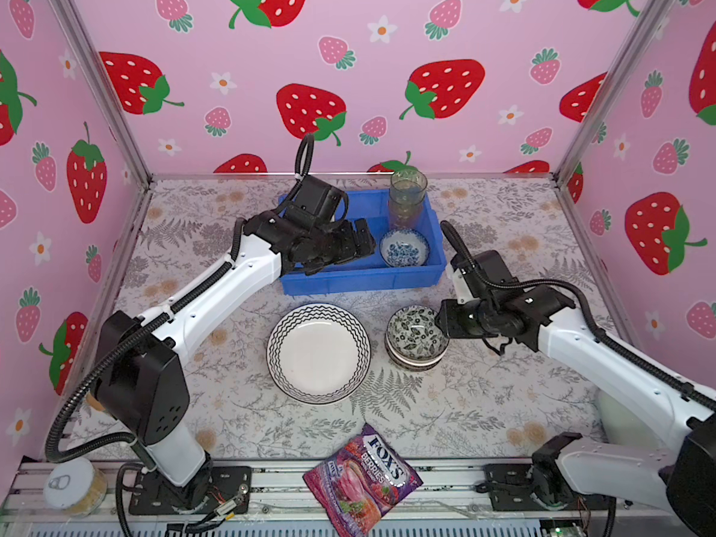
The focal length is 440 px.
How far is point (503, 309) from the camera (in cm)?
61.8
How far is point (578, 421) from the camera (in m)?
0.83
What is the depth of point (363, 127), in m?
1.16
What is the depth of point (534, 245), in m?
1.09
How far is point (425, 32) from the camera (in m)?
0.96
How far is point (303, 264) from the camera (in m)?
0.80
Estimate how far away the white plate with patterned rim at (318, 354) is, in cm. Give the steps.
Physical size ≈ 20.3 cm
Edge pixels: (282, 390), (355, 317)
Apparent size = √((355 − 282)² + (390 − 317)²) = 103 px
Depth = focal length × physical size ÷ apparent size = 440 × 20.3 ÷ 103 = 86.7 cm
